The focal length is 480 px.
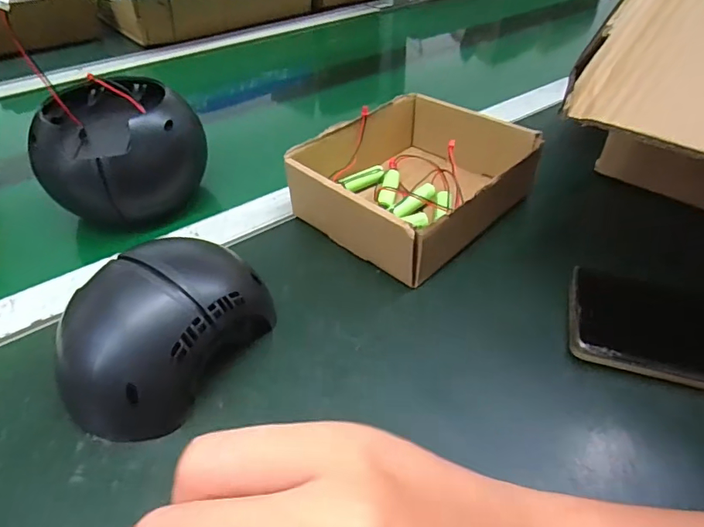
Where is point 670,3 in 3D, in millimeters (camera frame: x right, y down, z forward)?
(191, -156, 288)

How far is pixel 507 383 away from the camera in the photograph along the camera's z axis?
292 millimetres

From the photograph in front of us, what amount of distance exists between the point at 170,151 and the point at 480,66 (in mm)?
981

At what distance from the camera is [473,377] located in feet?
0.967

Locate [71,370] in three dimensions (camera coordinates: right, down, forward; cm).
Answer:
(-15.2, 5.8, 26.1)

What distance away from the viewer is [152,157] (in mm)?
369

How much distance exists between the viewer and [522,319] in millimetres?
320

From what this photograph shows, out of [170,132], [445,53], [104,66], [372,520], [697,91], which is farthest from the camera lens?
[445,53]

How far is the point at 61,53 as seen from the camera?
72.1 centimetres

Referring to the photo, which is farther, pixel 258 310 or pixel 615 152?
pixel 615 152

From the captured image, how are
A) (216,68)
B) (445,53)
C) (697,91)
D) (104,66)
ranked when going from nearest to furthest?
(697,91), (104,66), (216,68), (445,53)

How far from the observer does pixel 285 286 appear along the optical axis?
13.52 inches

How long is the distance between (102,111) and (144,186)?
0.090 m

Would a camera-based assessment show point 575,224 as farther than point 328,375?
Yes

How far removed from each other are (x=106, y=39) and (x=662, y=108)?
2.753 ft

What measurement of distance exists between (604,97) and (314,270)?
215 mm

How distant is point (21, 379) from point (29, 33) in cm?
63.3

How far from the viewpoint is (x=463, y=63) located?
1.166m

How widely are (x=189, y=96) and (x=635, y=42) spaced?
682 millimetres

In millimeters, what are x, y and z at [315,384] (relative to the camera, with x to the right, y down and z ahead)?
(-22, 72, 287)

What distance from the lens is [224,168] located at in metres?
0.909

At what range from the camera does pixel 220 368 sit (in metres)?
0.287

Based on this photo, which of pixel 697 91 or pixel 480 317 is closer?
pixel 697 91
